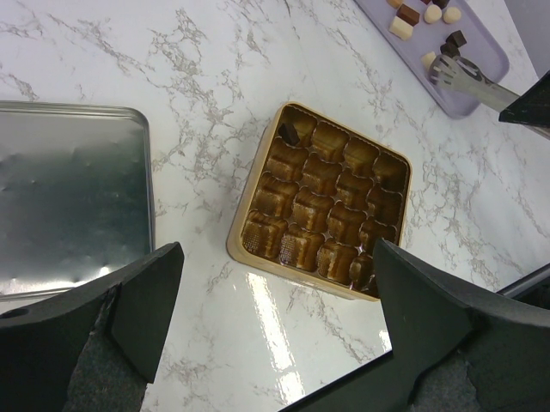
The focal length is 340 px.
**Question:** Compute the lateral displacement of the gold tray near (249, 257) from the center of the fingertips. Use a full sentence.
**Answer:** To line the gripper up with the gold tray near (249, 257), it needs to move 27 millimetres left.

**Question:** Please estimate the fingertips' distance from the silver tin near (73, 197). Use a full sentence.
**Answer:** Measured at the fingertips, my distance to the silver tin near (73, 197) is 267 millimetres.

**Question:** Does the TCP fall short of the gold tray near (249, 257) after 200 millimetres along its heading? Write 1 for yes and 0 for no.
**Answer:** 0

